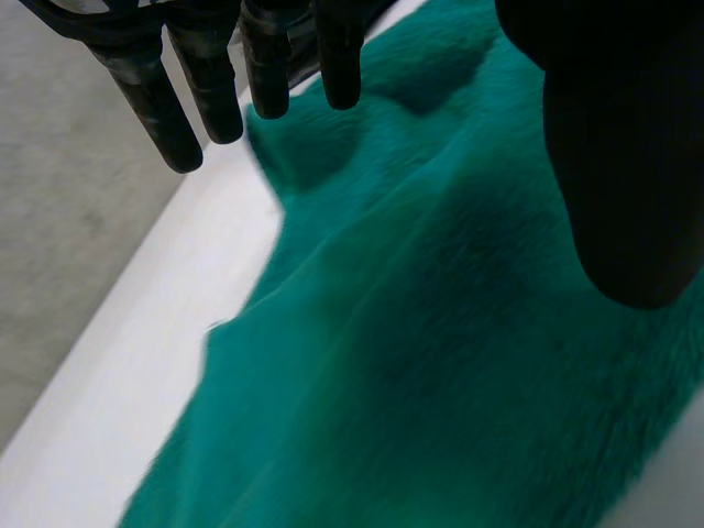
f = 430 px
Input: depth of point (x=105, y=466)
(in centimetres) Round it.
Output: Roughly 29 cm from the viewpoint.
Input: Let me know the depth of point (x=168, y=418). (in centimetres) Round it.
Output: It's 27 cm away.
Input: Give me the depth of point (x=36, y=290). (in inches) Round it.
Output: That's 21 in.
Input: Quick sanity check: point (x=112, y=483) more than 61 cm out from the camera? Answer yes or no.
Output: no
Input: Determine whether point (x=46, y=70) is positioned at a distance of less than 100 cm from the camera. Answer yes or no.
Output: yes
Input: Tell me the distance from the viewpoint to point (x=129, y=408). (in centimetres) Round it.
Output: 31 cm, roughly.
